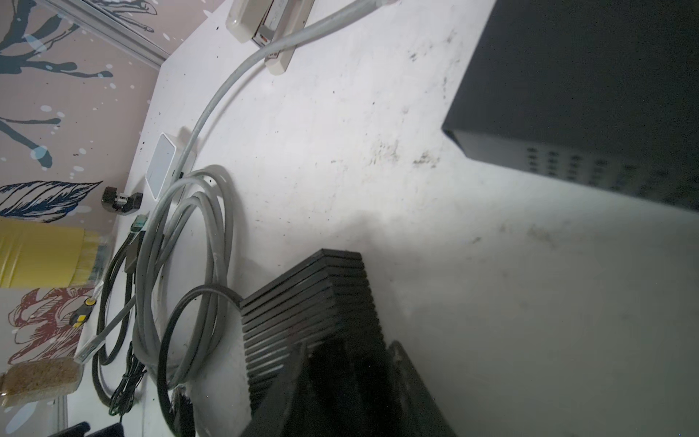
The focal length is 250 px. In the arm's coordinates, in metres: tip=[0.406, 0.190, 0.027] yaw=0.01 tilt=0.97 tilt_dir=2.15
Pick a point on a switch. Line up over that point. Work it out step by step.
Switch: pixel (302, 295)
Going straight down, the gripper lands at: (346, 354)
Error right in the picture ≈ -0.018 m
Error up in the picture ≈ 0.020 m
Picture right, in the arm's axes = (cos(yaw), sin(yaw)) = (cos(0.01), sin(0.01)) = (1.000, 0.010)
Picture up, in the arm's axes = (-sin(yaw), cos(yaw)) = (-0.010, 1.000)
Move = error right × picture right + error up × picture up = -0.018 × (1.000, 0.010) + 0.020 × (-0.010, 1.000) = (-0.018, 0.020) m
Goal = tip + move = (0.406, 0.190) + (-0.018, 0.020) = (0.388, 0.210) m
Distance to move = √((-0.018)² + 0.020²) = 0.027 m
Lined up before the move (within 0.02 m)? 0.027 ≥ 0.02, so no
